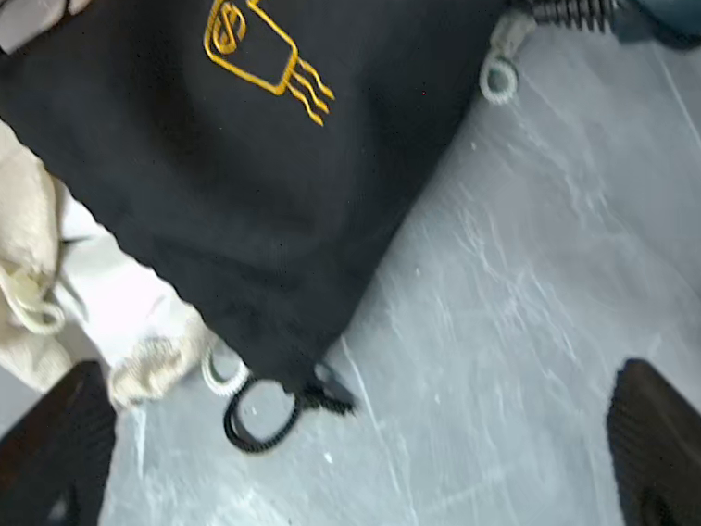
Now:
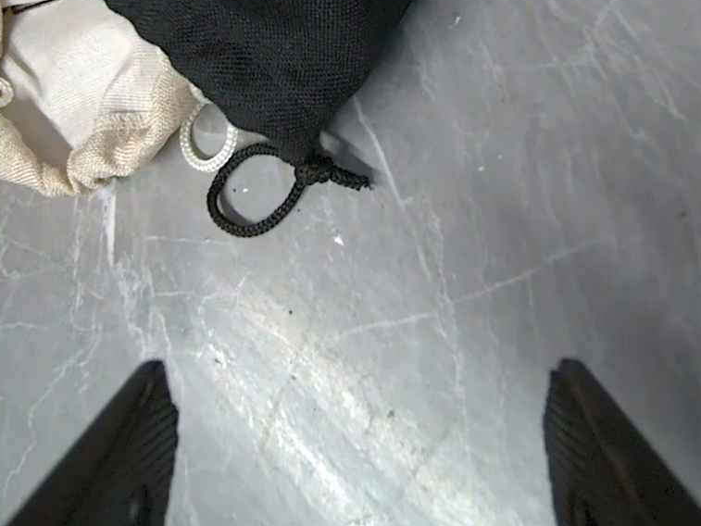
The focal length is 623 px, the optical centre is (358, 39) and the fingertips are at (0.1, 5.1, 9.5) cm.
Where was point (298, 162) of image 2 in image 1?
[297, 392]
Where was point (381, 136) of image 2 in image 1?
[361, 367]
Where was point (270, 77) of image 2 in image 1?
[276, 329]
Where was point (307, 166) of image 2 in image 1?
[304, 395]
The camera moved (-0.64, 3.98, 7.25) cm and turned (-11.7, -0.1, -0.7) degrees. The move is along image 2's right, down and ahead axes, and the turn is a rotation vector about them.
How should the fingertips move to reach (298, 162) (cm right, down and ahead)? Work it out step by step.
Same point in image 1: (297, 392)
Lens distortion: small, but non-square pixels can throw off triangulation
Estimated depth: about 18.1 cm
Right of the camera: about -1.7 cm
Down from the camera: about 3.3 cm
From the fingertips = (right, down, depth) - fingertips = (-1.7, 3.3, 18.1) - (0.1, 5.1, 9.5) = (-1.8, -1.8, 8.6) cm
Between the fingers? no
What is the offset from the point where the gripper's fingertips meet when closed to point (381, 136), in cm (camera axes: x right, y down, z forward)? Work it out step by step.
Same point in image 1: (361, 367)
Lens distortion: small, but non-square pixels can throw off triangulation
Estimated depth: about 18.6 cm
Right of the camera: about 0.7 cm
Down from the camera: about 2.7 cm
From the fingertips = (right, down, depth) - fingertips = (0.7, 2.7, 18.6) - (0.1, 5.1, 9.5) = (0.6, -2.4, 9.1) cm
Between the fingers? no
